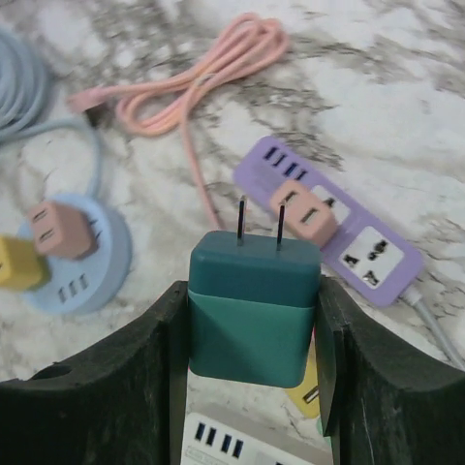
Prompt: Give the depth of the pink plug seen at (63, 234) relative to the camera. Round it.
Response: 32 cm

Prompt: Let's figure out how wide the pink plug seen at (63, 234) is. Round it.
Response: 4 cm

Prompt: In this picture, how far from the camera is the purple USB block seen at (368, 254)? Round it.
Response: 30 cm

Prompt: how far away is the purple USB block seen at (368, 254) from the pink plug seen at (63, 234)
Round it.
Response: 23 cm

